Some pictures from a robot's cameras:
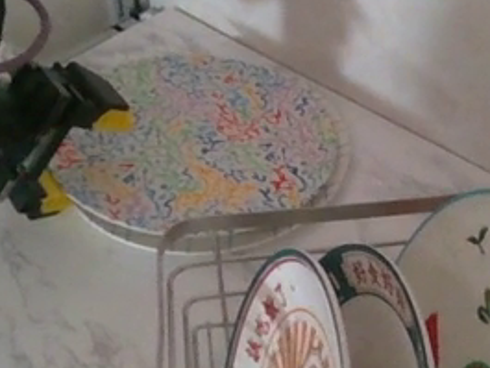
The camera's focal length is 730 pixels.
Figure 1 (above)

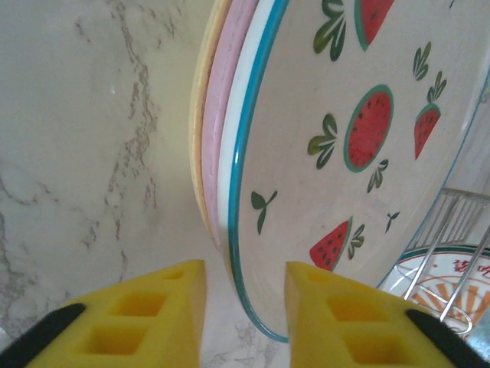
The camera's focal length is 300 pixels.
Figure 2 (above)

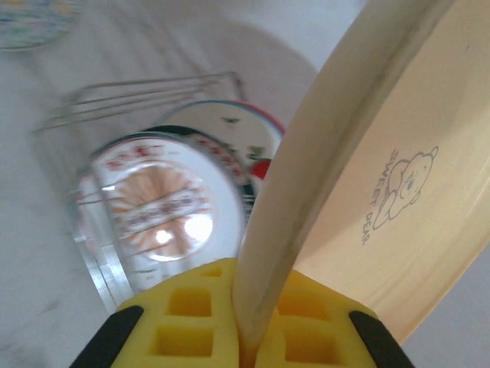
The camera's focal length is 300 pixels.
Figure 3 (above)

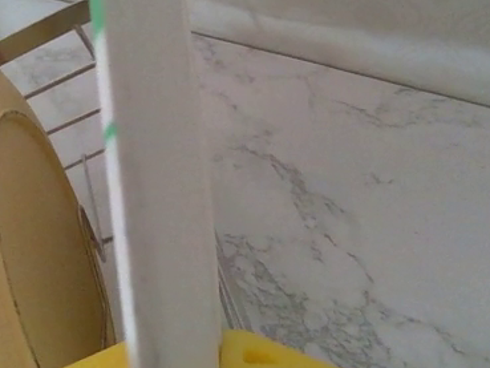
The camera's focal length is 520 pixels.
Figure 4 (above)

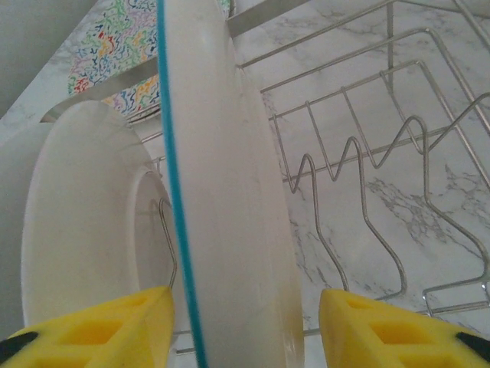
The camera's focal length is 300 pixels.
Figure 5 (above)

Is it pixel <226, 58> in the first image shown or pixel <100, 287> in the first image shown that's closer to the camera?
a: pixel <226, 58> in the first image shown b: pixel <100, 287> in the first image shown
b: pixel <100, 287> in the first image shown
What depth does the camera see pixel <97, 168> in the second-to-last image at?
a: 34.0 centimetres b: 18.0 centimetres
a: 34.0 centimetres
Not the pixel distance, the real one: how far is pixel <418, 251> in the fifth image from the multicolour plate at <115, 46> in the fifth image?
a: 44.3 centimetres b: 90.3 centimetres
a: 44.3 centimetres
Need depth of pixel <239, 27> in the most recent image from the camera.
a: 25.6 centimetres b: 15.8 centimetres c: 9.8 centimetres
b: 15.8 centimetres
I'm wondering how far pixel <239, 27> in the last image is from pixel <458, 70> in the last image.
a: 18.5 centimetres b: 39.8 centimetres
a: 18.5 centimetres
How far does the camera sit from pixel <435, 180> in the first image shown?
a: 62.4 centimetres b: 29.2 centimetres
a: 62.4 centimetres
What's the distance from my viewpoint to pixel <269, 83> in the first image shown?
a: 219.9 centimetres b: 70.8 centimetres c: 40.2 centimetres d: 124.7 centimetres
b: 70.8 centimetres
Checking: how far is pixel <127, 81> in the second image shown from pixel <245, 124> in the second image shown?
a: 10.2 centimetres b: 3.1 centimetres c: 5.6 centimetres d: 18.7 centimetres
c: 5.6 centimetres
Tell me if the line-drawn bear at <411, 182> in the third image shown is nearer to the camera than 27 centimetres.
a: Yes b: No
a: Yes
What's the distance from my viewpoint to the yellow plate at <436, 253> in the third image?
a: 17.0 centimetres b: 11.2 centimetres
a: 17.0 centimetres
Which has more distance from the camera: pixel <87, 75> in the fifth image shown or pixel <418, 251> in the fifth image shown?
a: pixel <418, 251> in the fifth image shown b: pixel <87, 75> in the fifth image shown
b: pixel <87, 75> in the fifth image shown
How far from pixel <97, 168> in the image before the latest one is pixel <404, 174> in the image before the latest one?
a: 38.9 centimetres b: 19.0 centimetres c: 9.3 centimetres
b: 19.0 centimetres
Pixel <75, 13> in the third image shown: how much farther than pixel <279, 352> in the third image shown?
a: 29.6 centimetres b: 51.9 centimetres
a: 29.6 centimetres
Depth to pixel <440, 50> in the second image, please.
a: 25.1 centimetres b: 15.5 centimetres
b: 15.5 centimetres
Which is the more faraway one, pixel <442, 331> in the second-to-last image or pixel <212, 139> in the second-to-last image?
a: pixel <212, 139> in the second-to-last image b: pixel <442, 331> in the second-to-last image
a: pixel <212, 139> in the second-to-last image
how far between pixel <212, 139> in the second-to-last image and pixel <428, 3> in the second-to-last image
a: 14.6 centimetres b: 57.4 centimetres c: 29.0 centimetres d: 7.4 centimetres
a: 14.6 centimetres
